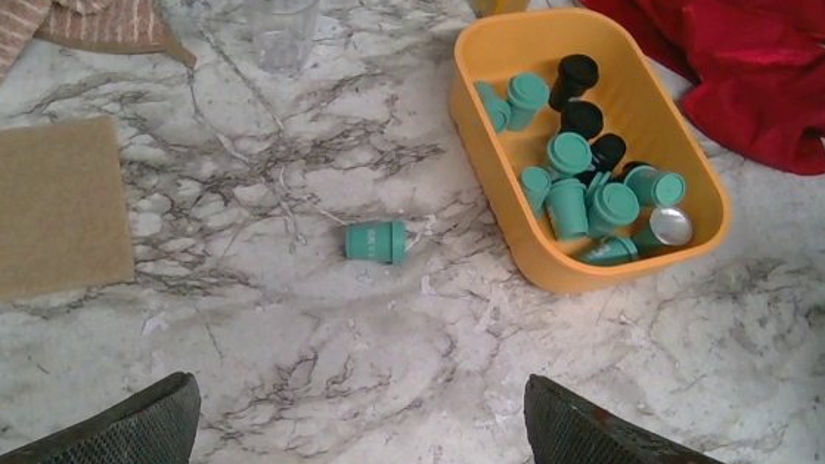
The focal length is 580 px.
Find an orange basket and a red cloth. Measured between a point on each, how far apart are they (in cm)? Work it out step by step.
Orange basket: at (502, 48), depth ≈ 49.9 cm
Red cloth: at (744, 37), depth ≈ 55.4 cm
Difference in the image plane ≈ 25.2 cm
Depth difference = 55.4 - 49.9 = 5.5 cm
Distance = √(difference in the image plane² + depth difference²) = √(25.2² + 5.5²) = 25.8 cm
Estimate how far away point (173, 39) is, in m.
0.499
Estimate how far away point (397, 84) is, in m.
0.521
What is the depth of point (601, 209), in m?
0.441
